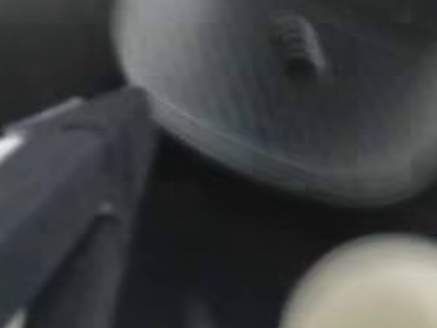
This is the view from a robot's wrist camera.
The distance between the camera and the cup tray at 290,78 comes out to 44.4 centimetres.
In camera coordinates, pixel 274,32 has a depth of 45.4 centimetres.
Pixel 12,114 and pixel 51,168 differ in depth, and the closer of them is pixel 51,168.
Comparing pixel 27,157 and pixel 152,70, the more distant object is pixel 152,70.
